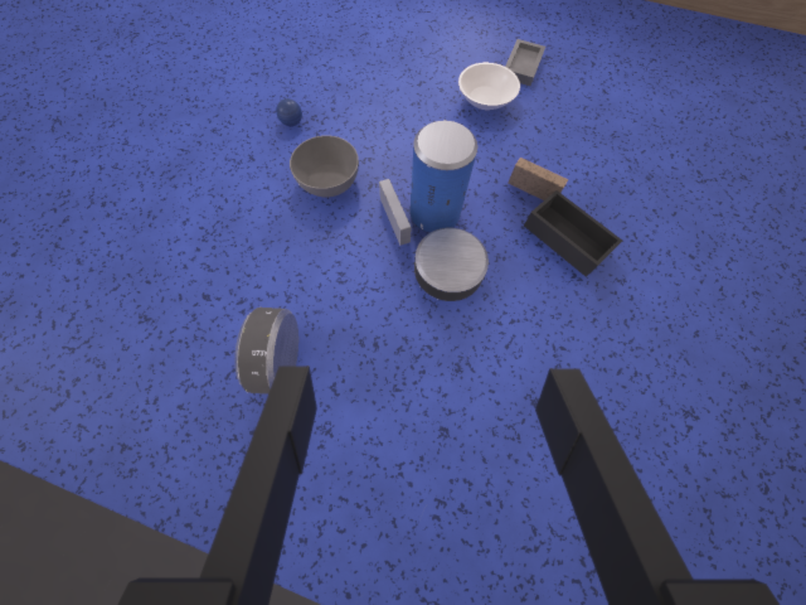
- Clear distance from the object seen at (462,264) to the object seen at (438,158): 1.0 cm
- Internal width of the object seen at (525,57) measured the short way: 3.4 cm
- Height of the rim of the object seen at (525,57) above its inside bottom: 0.8 cm
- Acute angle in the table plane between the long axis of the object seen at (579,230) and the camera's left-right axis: 47°
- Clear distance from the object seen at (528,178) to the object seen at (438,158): 8.2 cm
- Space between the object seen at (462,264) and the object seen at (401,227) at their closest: 1.9 cm
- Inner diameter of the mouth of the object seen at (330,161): 8.4 cm
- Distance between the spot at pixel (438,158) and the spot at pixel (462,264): 11.8 cm
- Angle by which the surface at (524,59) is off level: 0°
